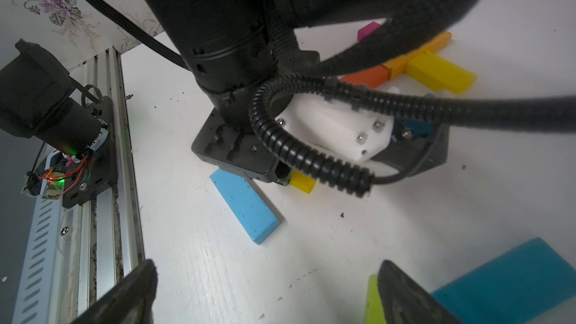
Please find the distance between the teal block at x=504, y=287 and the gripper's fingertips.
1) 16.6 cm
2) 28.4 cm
1
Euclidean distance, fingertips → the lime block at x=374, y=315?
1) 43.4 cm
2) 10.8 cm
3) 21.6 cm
2
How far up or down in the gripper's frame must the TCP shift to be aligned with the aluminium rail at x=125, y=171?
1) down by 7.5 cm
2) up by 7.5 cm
1
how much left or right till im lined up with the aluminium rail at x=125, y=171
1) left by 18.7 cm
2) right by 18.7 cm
1
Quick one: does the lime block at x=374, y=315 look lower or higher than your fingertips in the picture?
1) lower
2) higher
1
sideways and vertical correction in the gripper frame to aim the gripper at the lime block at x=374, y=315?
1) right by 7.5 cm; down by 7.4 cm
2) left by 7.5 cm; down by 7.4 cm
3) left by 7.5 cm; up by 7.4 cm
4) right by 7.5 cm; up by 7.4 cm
1
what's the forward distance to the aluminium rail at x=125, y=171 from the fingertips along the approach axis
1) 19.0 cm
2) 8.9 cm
1
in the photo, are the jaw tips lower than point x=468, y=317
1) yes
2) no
2
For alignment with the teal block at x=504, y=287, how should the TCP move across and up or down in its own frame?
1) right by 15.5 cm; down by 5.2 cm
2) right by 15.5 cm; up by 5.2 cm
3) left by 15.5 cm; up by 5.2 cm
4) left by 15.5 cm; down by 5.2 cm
1
